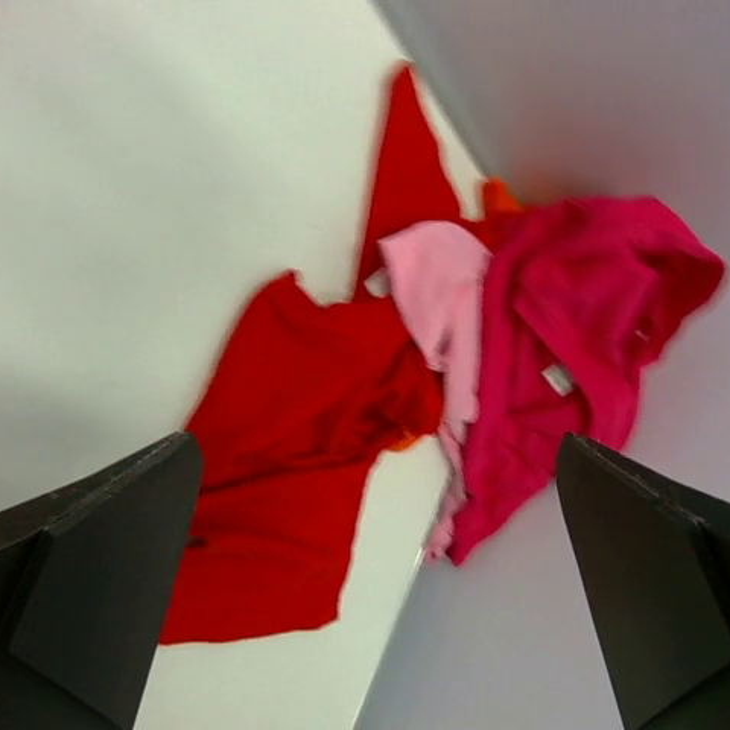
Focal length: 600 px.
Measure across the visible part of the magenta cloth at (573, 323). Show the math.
True span ≈ 34.5 cm
Edge pixels: (455, 523), (649, 198)
Span in the image = √((649 - 455)² + (523 - 198)²) = 378 px
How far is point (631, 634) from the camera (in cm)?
10.4
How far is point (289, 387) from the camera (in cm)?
39.0
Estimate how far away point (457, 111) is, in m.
0.527
